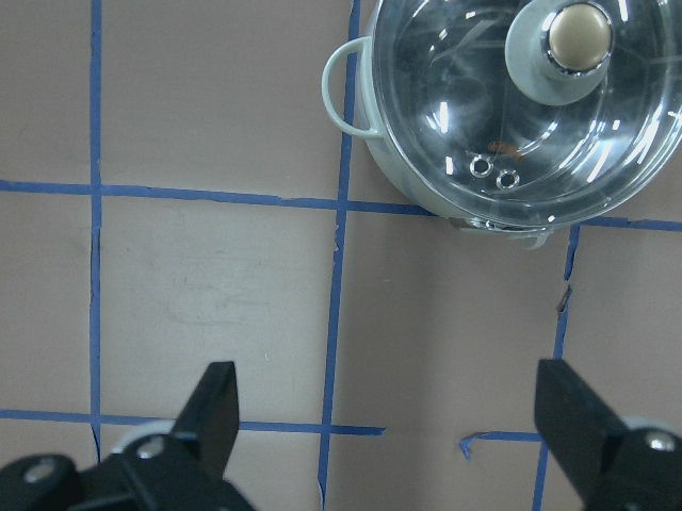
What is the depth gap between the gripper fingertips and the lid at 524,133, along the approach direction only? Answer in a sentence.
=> Along where the gripper points, the separation between its tips and the lid at 524,133 is 0.312 metres.
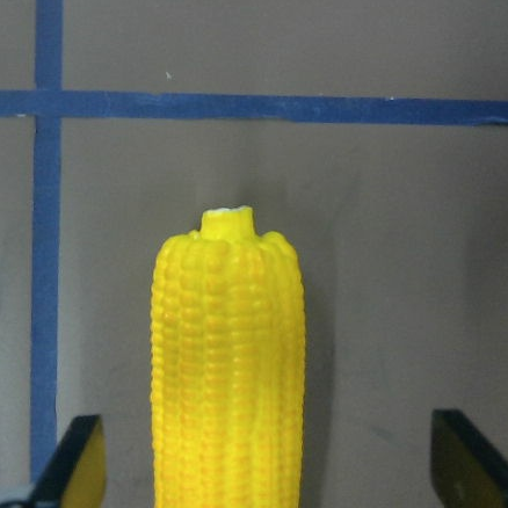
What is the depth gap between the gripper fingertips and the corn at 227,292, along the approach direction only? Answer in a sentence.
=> Along where the gripper points, the separation between its tips and the corn at 227,292 is 0.007 metres.
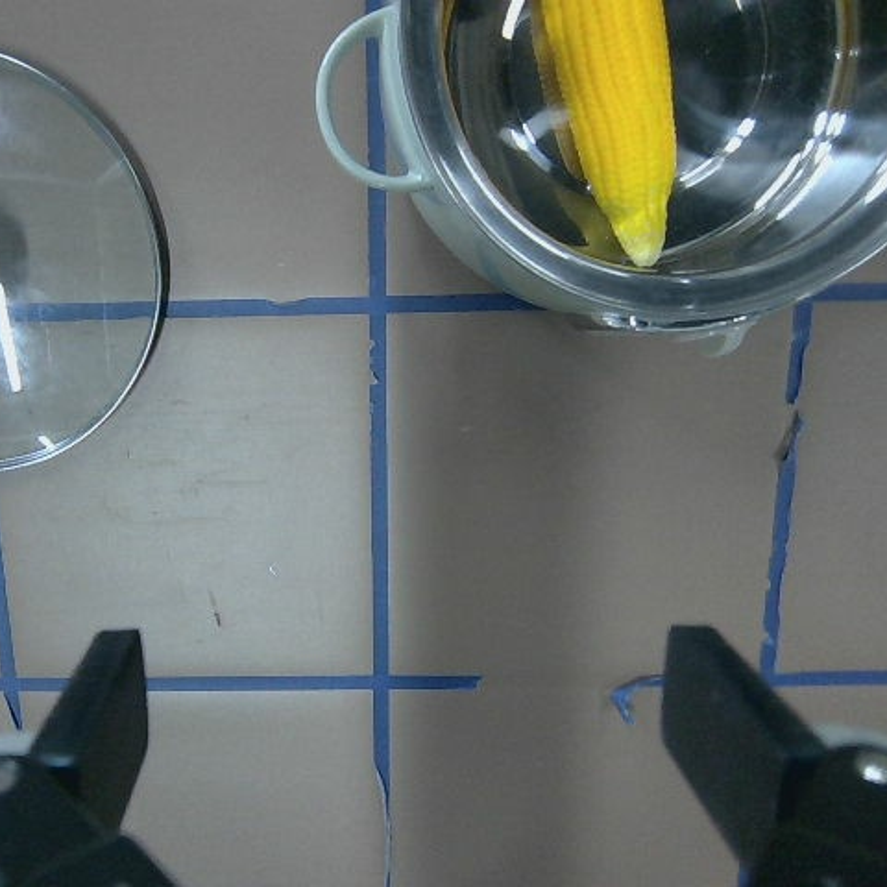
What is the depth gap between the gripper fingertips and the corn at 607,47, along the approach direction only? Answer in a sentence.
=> Along where the gripper points, the separation between its tips and the corn at 607,47 is 0.251 metres.
